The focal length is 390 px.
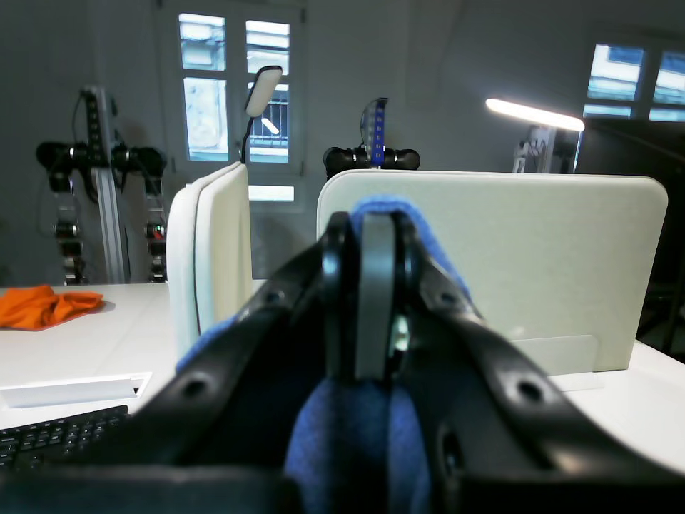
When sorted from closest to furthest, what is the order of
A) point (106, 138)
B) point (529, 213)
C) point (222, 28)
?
1. point (529, 213)
2. point (106, 138)
3. point (222, 28)

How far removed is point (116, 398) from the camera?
785 millimetres

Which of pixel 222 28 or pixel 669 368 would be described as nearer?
pixel 669 368

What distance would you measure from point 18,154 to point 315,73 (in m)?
1.793

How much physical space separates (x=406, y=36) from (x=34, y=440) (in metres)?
2.643

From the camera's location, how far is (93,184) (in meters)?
1.581

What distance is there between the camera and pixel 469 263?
75.3 centimetres

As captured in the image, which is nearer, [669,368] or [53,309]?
[669,368]

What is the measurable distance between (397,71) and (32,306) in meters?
2.268

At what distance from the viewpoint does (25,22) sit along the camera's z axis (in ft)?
7.326

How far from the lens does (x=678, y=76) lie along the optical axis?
2627 millimetres

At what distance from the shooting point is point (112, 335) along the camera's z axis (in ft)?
3.561

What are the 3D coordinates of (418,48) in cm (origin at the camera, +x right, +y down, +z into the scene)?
(49.5, -134.7, 248.1)

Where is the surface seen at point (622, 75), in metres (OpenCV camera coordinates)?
(1.991, -1.292, 2.608)

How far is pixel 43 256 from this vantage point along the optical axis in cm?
248.4

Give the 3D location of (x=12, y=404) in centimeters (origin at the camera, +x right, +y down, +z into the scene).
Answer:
(-62.3, 28.0, 77.0)

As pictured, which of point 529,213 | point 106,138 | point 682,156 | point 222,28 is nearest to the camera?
point 529,213

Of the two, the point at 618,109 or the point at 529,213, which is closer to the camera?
the point at 529,213

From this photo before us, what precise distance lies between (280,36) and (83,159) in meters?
1.500

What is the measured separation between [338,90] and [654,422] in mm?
2365

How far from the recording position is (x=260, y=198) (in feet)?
8.565

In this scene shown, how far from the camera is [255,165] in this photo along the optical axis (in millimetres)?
2558

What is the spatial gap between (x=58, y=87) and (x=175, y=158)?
2.320 ft
